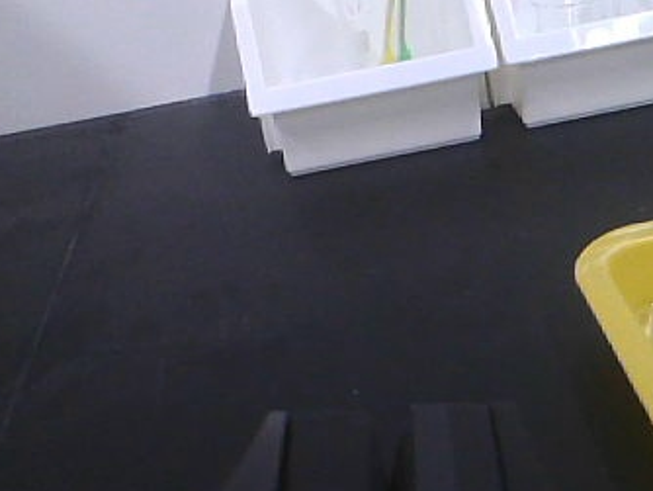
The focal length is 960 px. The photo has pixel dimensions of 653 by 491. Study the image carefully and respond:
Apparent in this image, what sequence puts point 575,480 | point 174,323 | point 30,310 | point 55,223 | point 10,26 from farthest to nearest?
point 10,26 → point 55,223 → point 30,310 → point 174,323 → point 575,480

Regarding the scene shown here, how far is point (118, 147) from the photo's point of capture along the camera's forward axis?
748 millimetres

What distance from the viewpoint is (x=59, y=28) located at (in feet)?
2.595

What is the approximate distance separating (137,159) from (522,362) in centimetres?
39.6

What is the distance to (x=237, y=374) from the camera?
0.450 metres

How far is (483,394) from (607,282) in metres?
0.069

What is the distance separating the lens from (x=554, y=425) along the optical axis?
37.0 centimetres

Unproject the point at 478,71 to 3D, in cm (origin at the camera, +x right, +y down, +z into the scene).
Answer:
(9.3, -10.6, 58.2)

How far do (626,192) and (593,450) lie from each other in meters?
0.215

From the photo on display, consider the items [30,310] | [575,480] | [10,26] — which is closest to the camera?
[575,480]

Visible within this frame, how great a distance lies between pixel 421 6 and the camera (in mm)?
677

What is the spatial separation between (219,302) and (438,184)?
158mm

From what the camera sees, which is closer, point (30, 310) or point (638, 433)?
point (638, 433)

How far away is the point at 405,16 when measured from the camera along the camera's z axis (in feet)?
2.265

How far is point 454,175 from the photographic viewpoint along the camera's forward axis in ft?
1.937

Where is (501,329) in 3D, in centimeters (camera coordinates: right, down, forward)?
(8.0, 3.9, 43.7)

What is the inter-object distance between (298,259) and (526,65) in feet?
0.621

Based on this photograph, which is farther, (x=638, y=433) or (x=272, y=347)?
(x=272, y=347)

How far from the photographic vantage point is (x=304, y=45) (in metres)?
0.769

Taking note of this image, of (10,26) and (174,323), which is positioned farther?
(10,26)

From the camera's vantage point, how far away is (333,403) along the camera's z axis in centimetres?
41.5

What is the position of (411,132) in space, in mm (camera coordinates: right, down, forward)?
(55, -73, 620)

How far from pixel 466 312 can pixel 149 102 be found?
452 millimetres
